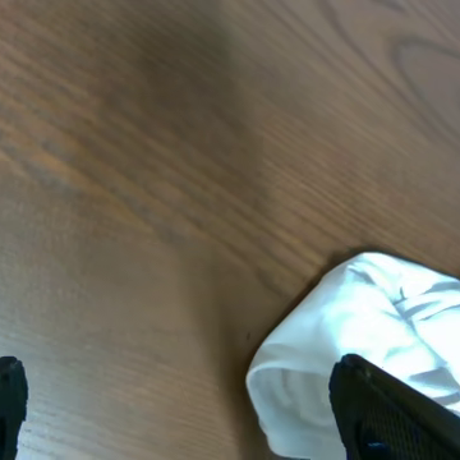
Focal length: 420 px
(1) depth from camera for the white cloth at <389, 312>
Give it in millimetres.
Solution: 293 millimeters
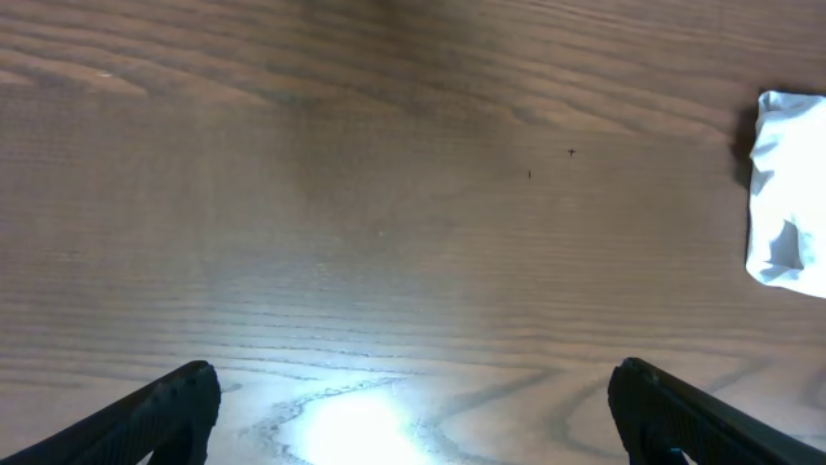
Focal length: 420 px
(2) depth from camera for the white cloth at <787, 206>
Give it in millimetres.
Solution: 346 millimeters
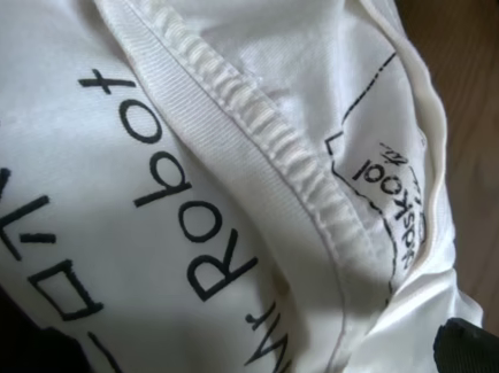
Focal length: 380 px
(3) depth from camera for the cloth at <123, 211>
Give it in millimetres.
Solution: 83 millimeters
